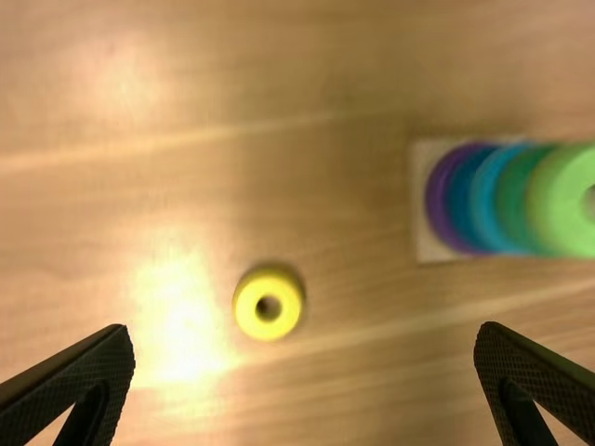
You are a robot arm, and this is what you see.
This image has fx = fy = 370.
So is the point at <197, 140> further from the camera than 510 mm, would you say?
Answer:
no
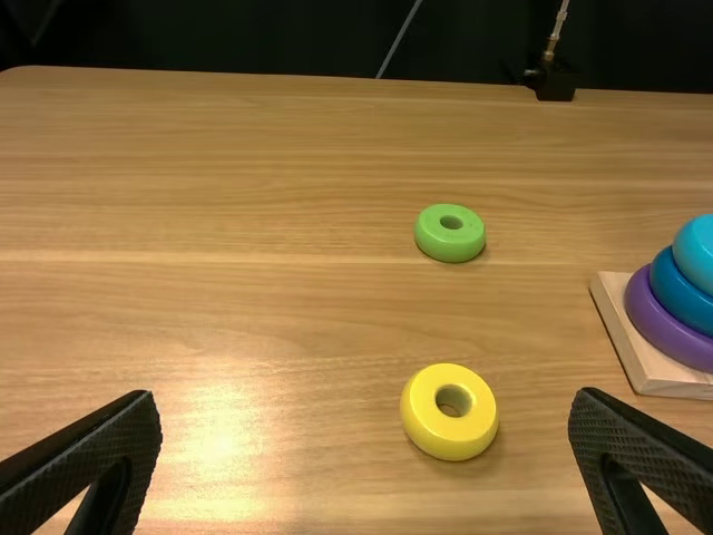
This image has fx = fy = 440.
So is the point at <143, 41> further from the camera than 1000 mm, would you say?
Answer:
no
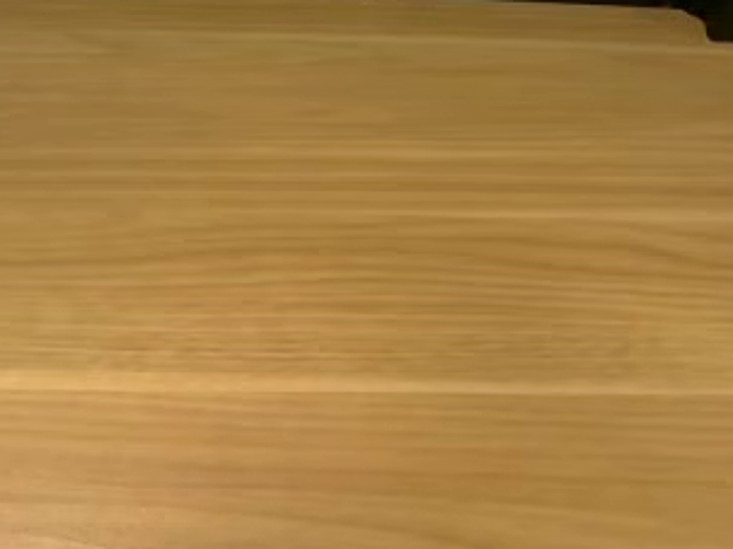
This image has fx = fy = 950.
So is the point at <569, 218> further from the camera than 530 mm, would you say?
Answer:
no
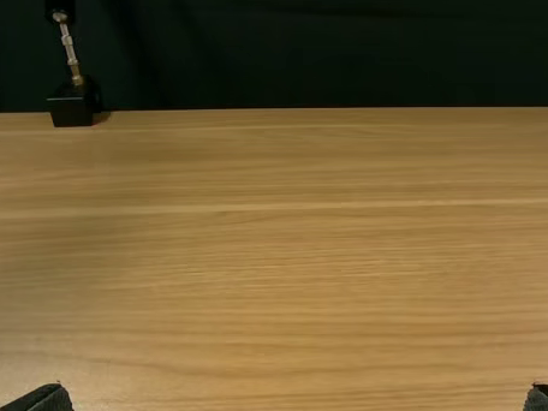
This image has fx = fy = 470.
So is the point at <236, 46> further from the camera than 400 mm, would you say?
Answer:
yes
